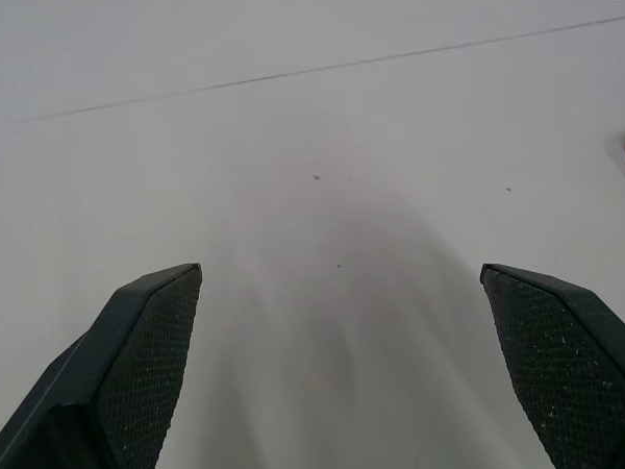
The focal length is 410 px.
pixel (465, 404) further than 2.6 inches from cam yes
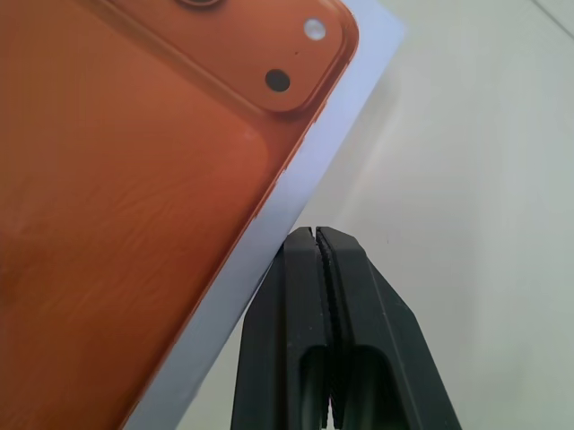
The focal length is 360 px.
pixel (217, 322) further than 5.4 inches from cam no
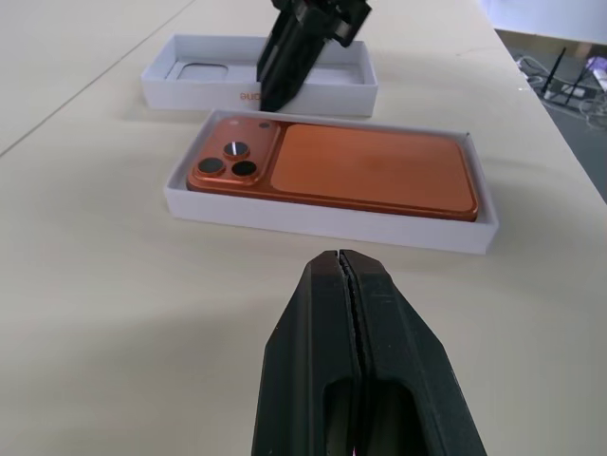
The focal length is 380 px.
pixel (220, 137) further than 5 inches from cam yes
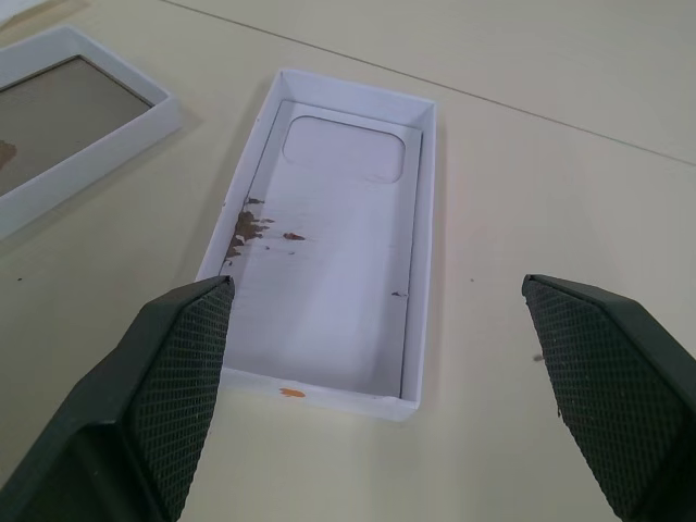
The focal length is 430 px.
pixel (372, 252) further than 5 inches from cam yes
